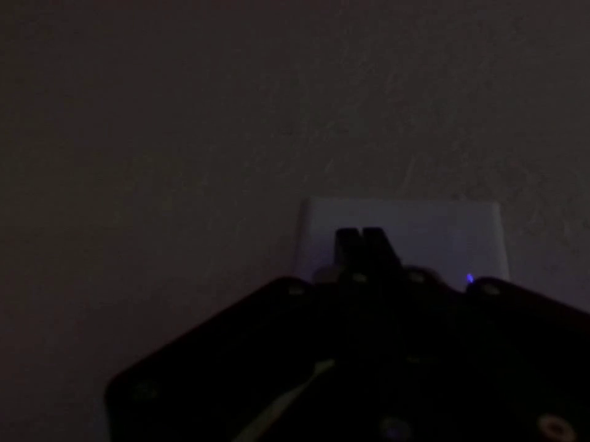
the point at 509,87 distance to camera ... 0.219 meters
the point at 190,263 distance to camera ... 0.197 meters
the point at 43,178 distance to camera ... 0.235 meters
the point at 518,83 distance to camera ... 0.220 meters
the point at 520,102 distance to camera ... 0.214 meters
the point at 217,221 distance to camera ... 0.206 meters
